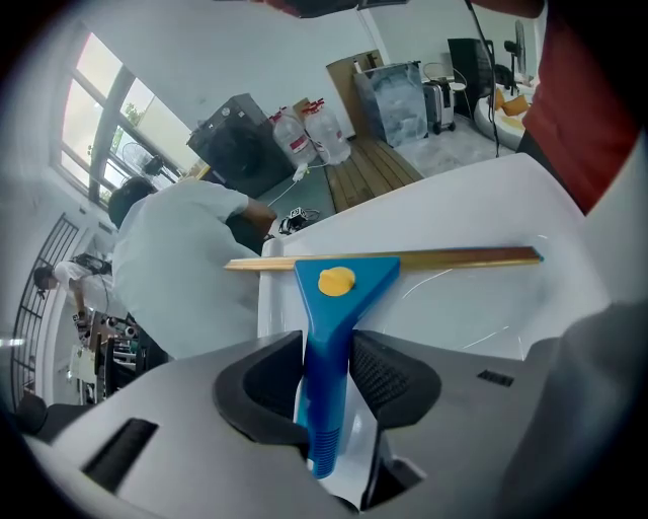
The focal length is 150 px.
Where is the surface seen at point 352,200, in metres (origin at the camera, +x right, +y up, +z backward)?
(0.198, 0.380, -0.987)

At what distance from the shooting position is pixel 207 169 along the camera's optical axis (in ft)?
5.21

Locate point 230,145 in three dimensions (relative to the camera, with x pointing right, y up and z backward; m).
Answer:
(-0.827, 0.987, -1.054)

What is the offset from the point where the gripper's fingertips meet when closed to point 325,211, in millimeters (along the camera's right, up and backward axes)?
(5, 364, -914)

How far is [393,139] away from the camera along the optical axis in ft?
3.87

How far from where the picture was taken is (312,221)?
1021mm

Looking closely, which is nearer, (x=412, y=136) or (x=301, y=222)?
(x=301, y=222)

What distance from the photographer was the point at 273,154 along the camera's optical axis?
1.23 m

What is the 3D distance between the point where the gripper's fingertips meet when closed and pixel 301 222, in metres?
0.89

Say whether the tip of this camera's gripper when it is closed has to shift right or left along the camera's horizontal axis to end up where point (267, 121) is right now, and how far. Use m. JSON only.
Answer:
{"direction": "left", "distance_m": 0.526}

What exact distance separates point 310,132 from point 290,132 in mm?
190

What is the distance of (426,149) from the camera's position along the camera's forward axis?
1048 millimetres

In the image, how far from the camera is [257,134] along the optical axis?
1033 mm

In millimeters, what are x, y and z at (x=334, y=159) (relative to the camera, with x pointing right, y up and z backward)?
(99, 868, -1234)

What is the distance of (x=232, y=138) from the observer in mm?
1004

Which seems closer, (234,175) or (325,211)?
(325,211)

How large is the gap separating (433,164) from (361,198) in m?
0.71

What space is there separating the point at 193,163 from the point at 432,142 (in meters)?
3.18

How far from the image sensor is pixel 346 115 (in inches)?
57.62

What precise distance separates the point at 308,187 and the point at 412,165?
850 millimetres

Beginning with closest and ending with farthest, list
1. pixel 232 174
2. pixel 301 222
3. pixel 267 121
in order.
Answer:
pixel 301 222 → pixel 267 121 → pixel 232 174

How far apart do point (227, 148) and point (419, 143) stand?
1788mm

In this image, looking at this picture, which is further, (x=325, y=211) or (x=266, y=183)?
(x=266, y=183)

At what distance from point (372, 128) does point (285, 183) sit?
1.25 metres

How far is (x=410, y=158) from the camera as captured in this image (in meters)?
1.08

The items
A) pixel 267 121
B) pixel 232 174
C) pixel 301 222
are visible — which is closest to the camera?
pixel 301 222
